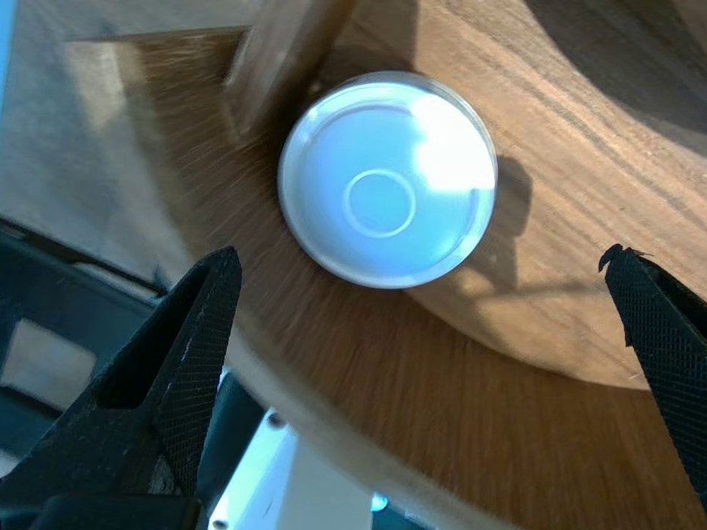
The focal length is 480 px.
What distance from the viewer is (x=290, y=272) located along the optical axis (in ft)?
0.58

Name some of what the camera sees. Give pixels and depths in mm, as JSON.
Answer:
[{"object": "white cup", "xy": [387, 180], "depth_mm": 163}, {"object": "upright wooden support", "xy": [284, 67], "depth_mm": 155}]

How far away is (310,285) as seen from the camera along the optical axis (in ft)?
0.61

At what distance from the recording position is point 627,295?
0.345 feet

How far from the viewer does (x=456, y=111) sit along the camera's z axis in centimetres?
15.3

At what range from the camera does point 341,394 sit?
0.551 ft

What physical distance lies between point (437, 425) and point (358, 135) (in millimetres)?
116

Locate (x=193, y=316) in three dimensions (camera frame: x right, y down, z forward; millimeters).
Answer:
(-30, 9, 89)

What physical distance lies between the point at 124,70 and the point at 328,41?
0.09 m

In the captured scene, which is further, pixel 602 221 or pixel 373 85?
pixel 602 221

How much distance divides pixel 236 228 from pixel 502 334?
158mm

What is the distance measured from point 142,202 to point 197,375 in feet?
0.21

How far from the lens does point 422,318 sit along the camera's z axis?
24.1 centimetres

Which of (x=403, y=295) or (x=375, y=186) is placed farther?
(x=403, y=295)

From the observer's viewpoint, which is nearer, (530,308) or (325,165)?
(325,165)

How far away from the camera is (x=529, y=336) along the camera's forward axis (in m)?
0.25

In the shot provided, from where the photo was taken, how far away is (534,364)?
25.6cm

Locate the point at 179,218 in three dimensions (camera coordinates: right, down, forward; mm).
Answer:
(-49, -13, 136)
